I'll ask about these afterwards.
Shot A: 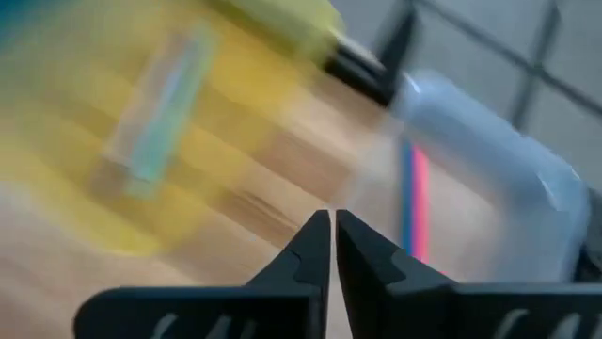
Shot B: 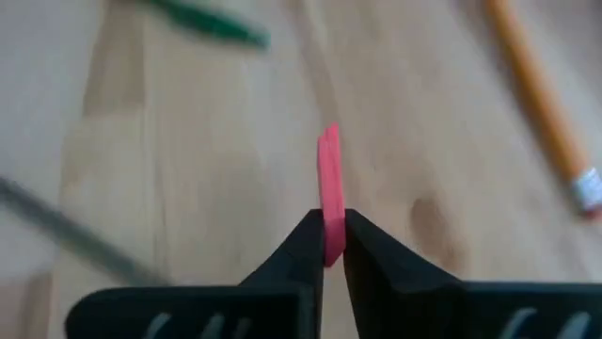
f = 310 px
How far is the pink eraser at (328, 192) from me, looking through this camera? Estimated at 104 mm.
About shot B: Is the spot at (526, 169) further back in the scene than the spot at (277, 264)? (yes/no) yes
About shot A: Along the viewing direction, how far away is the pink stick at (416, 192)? Approximately 243 mm.
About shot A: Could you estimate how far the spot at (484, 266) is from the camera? It's about 233 mm away.
